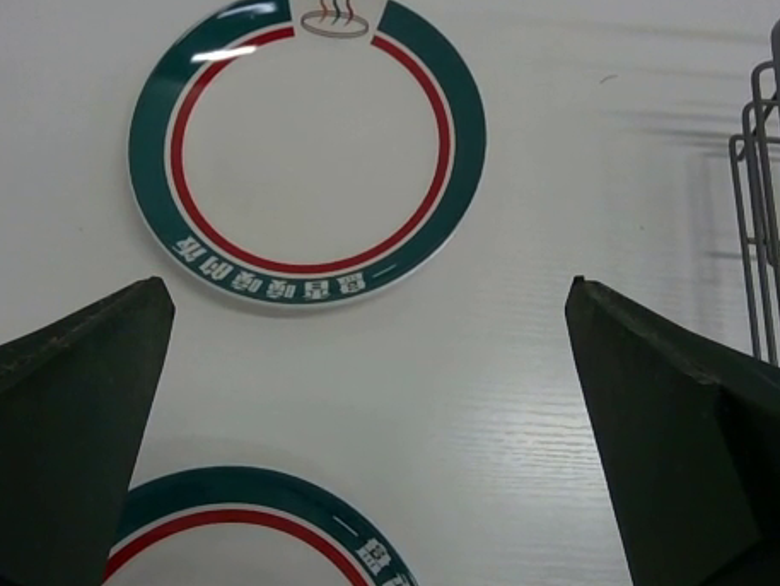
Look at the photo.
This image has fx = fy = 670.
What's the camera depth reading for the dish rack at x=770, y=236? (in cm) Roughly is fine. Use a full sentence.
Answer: The dish rack has a depth from the camera of 36 cm.
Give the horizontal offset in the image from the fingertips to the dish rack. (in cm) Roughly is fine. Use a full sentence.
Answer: The left-right offset of the dish rack with respect to the end effector is 21 cm right.
